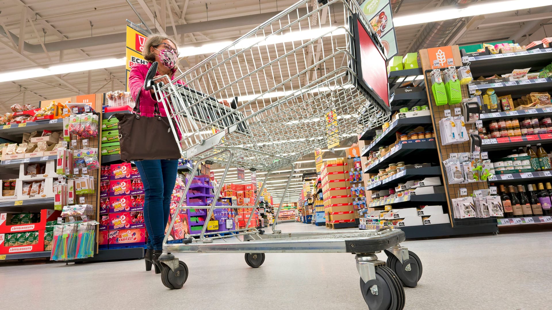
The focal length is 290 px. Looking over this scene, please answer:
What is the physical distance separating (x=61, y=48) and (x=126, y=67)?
6377 millimetres

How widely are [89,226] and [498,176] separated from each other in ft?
15.0

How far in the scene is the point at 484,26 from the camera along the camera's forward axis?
1019 cm

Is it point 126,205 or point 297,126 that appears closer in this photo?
point 297,126

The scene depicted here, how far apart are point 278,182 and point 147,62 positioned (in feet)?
103

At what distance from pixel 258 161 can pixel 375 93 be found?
2.67 ft

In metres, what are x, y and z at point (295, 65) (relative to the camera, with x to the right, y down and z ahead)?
(0.79, -3.71, 12.14)

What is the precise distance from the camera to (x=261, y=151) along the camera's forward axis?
1575 millimetres

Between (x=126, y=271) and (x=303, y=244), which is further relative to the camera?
(x=126, y=271)

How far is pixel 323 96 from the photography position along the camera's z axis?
4.14 feet

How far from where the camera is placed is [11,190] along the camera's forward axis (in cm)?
369

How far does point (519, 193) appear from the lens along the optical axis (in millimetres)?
3639

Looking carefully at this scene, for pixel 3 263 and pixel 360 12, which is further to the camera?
pixel 3 263

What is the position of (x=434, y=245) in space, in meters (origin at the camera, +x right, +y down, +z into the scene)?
(1.46, 0.84, 2.71)

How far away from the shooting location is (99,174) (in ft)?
11.4

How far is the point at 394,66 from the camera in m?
3.70

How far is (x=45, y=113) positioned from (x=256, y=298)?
3.97 m

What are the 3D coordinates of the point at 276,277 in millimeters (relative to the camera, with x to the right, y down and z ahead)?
(2, 693, 1659)

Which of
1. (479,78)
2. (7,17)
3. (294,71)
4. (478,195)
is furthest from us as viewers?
(294,71)

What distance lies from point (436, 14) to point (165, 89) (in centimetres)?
742

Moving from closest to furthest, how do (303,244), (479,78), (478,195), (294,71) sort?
(303,244)
(478,195)
(479,78)
(294,71)

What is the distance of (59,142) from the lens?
3.80 meters

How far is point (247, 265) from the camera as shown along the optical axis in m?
2.23
